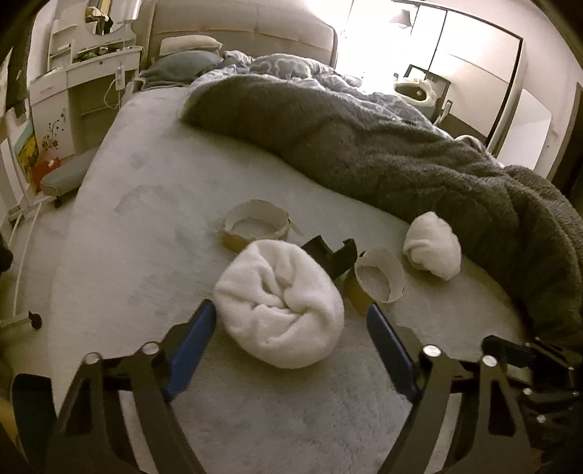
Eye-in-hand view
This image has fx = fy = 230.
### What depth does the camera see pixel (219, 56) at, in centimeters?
83.0 cm

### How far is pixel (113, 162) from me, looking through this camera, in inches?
9.2 in

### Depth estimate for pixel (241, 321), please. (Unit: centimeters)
9.6 cm

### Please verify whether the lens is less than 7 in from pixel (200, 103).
no

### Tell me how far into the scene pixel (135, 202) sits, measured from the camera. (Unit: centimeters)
18.3 cm

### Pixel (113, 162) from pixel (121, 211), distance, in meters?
0.134 m

